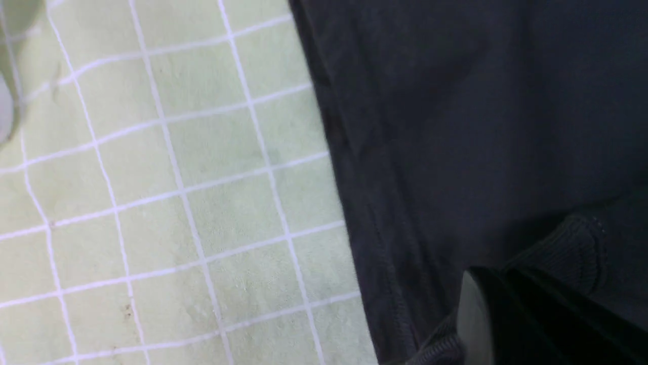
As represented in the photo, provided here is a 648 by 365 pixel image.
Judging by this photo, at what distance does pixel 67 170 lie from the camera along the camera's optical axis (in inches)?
10.35

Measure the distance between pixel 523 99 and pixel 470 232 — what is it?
0.073 m

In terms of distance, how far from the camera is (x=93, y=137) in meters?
0.255

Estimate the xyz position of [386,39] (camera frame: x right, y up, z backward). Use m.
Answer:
(0.032, 0.078, -0.240)

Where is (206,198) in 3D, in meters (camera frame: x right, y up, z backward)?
(-0.066, -0.006, -0.252)

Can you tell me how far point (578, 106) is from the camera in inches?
9.10

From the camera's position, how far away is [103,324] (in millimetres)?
261

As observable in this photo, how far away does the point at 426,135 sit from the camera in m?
0.241

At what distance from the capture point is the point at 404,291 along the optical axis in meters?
0.240

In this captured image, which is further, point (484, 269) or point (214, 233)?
point (214, 233)

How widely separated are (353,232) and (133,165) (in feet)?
0.406

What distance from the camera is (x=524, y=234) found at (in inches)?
9.19

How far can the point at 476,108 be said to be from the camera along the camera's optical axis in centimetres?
23.7

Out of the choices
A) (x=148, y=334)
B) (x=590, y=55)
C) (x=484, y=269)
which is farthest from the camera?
(x=148, y=334)

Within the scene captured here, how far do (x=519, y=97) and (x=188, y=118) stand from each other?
175 mm

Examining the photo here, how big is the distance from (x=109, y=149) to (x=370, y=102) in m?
0.145

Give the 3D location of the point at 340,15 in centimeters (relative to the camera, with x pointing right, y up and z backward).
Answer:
(0.8, 9.1, -24.3)

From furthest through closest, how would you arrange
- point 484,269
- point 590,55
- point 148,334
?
point 148,334 → point 590,55 → point 484,269

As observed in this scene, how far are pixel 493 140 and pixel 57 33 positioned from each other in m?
0.241

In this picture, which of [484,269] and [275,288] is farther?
[275,288]

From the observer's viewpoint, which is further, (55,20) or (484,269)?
(55,20)

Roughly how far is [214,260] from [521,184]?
167 mm

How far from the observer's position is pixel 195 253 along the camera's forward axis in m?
0.250
